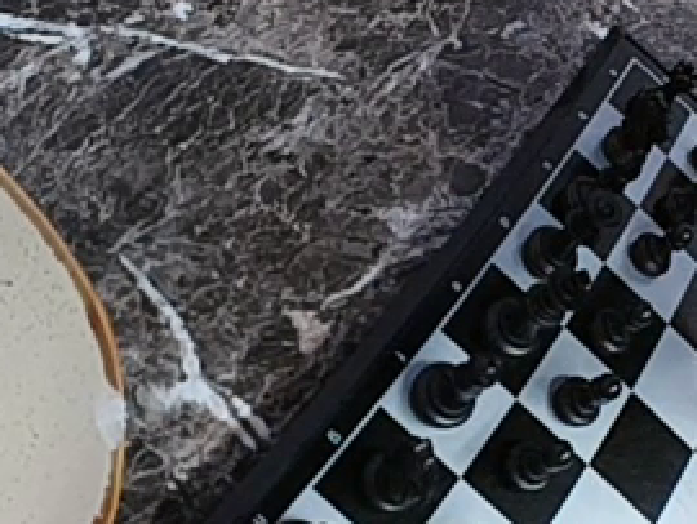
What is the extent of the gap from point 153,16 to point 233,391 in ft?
0.45

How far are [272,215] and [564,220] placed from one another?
99 millimetres

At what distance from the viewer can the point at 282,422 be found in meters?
0.26

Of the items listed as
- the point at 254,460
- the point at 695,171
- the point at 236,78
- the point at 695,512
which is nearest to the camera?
the point at 254,460

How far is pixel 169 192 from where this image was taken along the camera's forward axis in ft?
0.90

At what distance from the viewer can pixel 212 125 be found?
0.29 meters

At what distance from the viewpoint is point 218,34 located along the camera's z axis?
0.31 m

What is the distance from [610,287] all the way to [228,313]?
0.13m

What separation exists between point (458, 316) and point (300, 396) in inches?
2.12

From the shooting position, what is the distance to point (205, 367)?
25.7cm

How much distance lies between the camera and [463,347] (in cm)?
26.7

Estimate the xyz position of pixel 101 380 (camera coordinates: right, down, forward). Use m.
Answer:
(-0.063, 0.031, 0.221)

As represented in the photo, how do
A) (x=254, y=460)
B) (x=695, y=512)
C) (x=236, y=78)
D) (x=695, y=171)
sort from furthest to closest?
1. (x=695, y=171)
2. (x=236, y=78)
3. (x=695, y=512)
4. (x=254, y=460)

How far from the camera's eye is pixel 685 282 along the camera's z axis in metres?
0.31

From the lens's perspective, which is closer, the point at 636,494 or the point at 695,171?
the point at 636,494

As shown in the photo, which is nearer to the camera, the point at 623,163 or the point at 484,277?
the point at 484,277

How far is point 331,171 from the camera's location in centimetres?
29.8

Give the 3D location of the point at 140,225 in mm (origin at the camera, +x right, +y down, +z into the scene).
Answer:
(-64, -11, 268)

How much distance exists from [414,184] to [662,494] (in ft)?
0.44

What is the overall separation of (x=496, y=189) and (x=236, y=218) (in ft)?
0.29

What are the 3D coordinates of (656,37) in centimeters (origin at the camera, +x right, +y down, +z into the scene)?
(14.4, -10.1, 38.5)

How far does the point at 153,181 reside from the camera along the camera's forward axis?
0.28m

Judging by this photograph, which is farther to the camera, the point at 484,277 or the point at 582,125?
the point at 582,125
